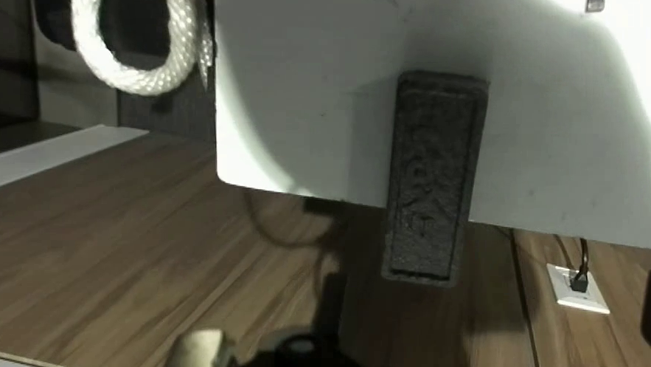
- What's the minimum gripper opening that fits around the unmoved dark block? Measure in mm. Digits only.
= 51
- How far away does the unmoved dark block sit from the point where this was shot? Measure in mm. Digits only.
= 324
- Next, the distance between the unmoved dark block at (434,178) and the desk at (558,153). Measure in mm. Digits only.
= 76
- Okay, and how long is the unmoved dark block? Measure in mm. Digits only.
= 132
